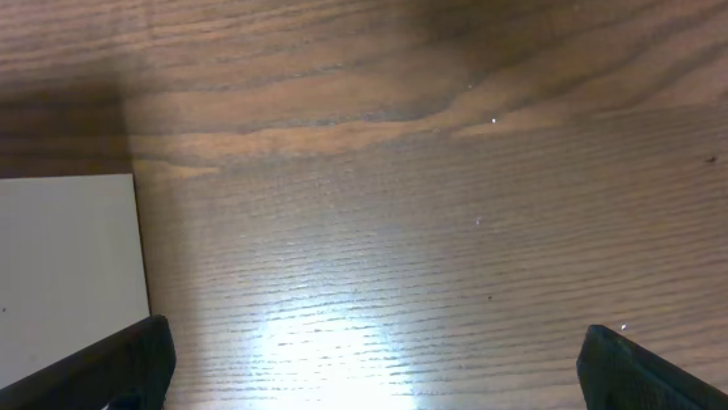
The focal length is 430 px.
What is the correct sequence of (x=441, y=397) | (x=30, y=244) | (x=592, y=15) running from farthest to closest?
(x=441, y=397) → (x=592, y=15) → (x=30, y=244)

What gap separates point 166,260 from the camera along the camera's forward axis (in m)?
0.263

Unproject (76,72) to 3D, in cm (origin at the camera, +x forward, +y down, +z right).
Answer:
(25.9, -8.1, -17.5)

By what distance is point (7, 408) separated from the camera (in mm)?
61

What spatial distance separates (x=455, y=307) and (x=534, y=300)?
45 millimetres

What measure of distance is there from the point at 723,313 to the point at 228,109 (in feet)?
0.986

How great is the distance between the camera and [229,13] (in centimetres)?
24.5

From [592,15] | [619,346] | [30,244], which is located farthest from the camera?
[592,15]

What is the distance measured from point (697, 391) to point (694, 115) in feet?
0.699

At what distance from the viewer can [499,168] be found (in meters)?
0.235

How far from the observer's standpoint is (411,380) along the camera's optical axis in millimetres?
252

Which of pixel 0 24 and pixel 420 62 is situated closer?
pixel 420 62

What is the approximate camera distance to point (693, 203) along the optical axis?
0.224m

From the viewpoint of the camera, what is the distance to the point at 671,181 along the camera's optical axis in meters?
0.224

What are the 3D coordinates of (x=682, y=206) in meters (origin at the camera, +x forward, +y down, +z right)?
(0.225, 0.001, 0.173)

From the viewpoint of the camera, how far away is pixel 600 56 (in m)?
0.223

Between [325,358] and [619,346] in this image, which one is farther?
[325,358]

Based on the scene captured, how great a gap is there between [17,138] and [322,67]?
0.652 feet

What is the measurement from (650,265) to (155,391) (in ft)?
0.804

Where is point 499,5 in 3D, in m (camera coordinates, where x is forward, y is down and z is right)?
(0.227, -0.108, 0.074)

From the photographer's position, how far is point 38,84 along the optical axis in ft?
0.863

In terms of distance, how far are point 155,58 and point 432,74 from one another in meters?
0.164

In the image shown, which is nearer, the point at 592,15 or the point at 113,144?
the point at 592,15
